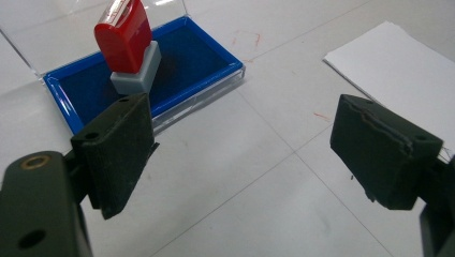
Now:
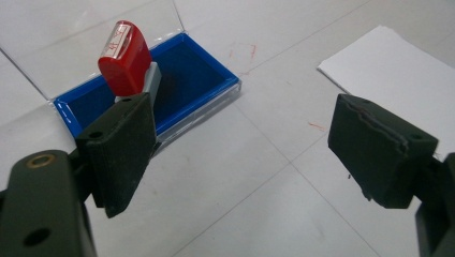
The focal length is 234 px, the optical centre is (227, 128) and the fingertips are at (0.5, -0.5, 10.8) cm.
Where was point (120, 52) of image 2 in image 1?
[120, 20]
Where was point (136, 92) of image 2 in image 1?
[135, 70]
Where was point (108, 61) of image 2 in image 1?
[106, 29]
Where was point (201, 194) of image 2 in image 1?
[199, 181]
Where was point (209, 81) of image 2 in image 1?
[212, 66]
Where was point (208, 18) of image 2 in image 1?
[212, 5]
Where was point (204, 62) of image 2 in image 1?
[207, 46]
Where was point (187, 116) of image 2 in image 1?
[186, 99]
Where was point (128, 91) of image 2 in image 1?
[126, 67]
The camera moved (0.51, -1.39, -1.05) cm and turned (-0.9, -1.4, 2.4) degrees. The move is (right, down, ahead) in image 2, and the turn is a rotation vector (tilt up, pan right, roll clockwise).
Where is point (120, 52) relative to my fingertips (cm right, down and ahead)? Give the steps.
Match in image 1: (120, 20)
Lens distortion: small
With the camera's turn undone = (120, 20) rotated by (0.9, 1.4, -2.4) degrees = (122, 21)
Shift in y = 21 − 52 = -31 px
Pixels from centre = 21 − 128 = -107 px
Depth = (focal length × move down − pixels from centre × move ahead) / shift = (234 × (-1.39) − (-107) × (-1.05)) / (-31) = (-325.26 − 112.35) / (-31) = -437.61 / (-31) = 14.1 cm
Right of the camera = (x − centre x) × depth / focal length = (120 − 227) × 14.1 / 234 = -6.4 cm
Down from the camera = (y − centre y) × depth / focal length = (52 − 128) × 14.1 / 234 = -4.6 cm
Offset = (right, down, depth) − fingertips = (-6.4, -4.6, 14.1) − (0.5, -0.5, 10.8) = (-6.9, -4.1, 3.3) cm
Would closing now pinch that exact spot? no
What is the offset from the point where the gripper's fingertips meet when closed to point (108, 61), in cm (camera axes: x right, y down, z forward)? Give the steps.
Match in image 1: (106, 29)
Lens distortion: small
With the camera's turn undone = (106, 29) rotated by (0.9, 1.4, -2.4) degrees = (108, 31)
Shift in y = 31 − 61 = -30 px
Pixels from centre = 31 − 128 = -97 px
Depth = (focal length × move down − pixels from centre × move ahead) / shift = (234 × (-1.39) − (-97) × (-1.05)) / (-30) = (-325.26 − 101.85) / (-30) = -427.11 / (-30) = 14.2 cm
Right of the camera = (x − centre x) × depth / focal length = (108 − 227) × 14.2 / 234 = -7.2 cm
Down from the camera = (y − centre y) × depth / focal length = (61 − 128) × 14.2 / 234 = -4.1 cm
Offset = (right, down, depth) − fingertips = (-7.2, -4.1, 14.2) − (0.5, -0.5, 10.8) = (-7.7, -3.6, 3.4) cm
Would closing now pinch that exact spot? no
